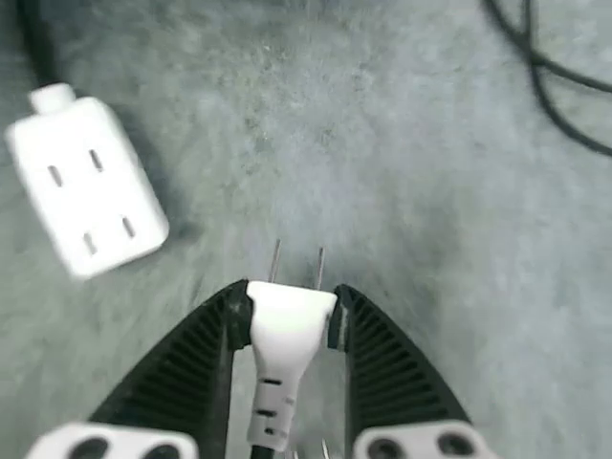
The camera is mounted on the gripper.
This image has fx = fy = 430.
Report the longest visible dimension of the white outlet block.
Somewhere around 60 millimetres.
